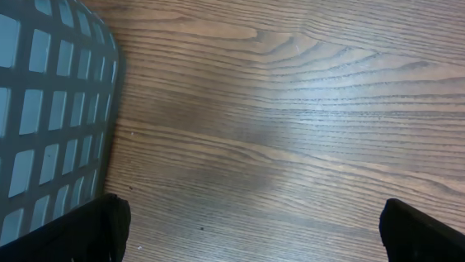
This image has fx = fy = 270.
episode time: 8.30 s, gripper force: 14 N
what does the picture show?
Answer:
A wood-grain surface with part of a grey slotted basket on the left and two black gripper tips at the bottom corners.
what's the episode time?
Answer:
8.30 s
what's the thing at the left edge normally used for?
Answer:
holding or storing items
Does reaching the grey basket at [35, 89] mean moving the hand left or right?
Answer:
left
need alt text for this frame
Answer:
A grey slotted plastic basket at the left edge of a brown wood-grain surface.
